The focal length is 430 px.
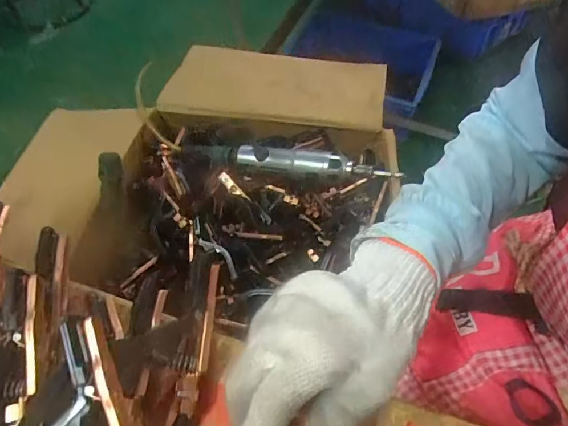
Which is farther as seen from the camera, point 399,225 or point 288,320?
point 399,225

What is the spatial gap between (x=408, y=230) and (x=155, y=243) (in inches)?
16.22

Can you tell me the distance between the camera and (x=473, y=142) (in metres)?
0.32

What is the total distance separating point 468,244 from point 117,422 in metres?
0.23

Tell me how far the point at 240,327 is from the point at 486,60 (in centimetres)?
140.2

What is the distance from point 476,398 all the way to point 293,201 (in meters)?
0.33

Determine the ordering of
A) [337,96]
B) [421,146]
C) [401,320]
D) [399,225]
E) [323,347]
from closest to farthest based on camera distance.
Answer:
1. [323,347]
2. [401,320]
3. [399,225]
4. [337,96]
5. [421,146]

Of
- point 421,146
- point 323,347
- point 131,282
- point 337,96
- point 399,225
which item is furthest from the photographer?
point 421,146

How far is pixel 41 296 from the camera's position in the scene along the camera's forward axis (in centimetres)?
28.3

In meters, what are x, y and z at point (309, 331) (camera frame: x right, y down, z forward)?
(0.013, 0.060, 0.218)

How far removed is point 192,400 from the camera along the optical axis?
26.4 cm

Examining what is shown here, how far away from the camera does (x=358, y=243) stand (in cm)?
29.4

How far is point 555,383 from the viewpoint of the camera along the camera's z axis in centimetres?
33.8

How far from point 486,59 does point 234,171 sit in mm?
1268

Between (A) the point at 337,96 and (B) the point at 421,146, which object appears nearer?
(A) the point at 337,96

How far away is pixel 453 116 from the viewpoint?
157.8 cm

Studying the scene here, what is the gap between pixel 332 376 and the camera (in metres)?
0.21

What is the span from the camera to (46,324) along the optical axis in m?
0.28

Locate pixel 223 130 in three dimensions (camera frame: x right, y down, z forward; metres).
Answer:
(-0.089, -0.121, 0.634)

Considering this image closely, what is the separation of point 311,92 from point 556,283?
0.46 m

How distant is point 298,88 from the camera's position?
2.113 feet

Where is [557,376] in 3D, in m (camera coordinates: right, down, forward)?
(0.225, 0.135, 0.338)
